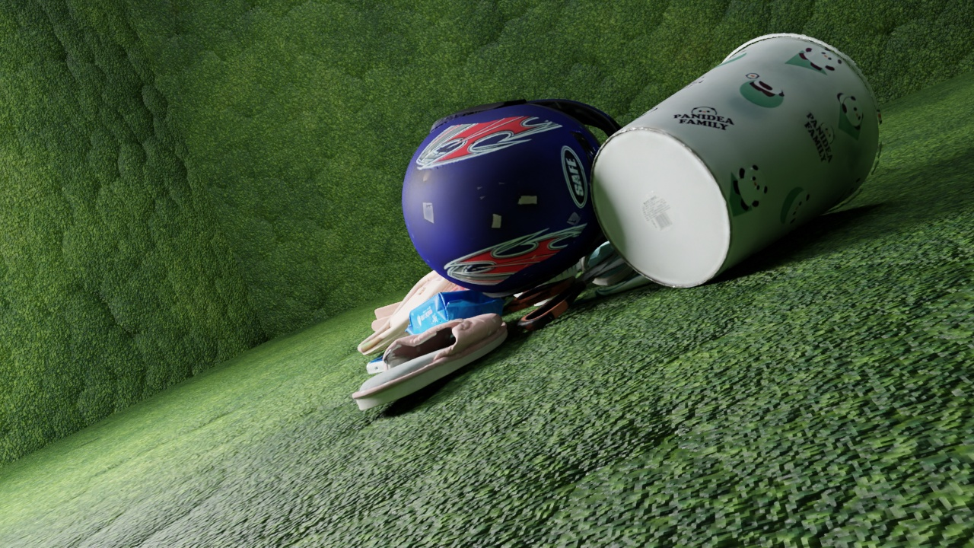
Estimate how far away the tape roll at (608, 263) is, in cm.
99.2
